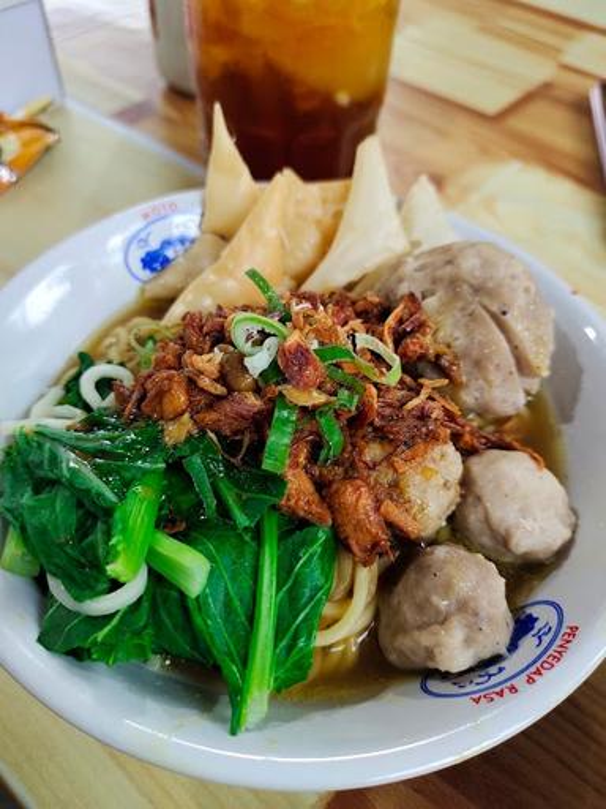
Seen from the camera, the green leafy vegetable at pixel (261, 632) lies at a depth of 31.0 cm.
The camera sees the brown meatball at pixel (445, 612) at a depth of 31.1 cm.
Between pixel (95, 345) and the meatball at pixel (482, 319), the one that comes first in depth is the meatball at pixel (482, 319).
Along the camera's viewing axis, pixel (246, 672) is 30.6 cm out.
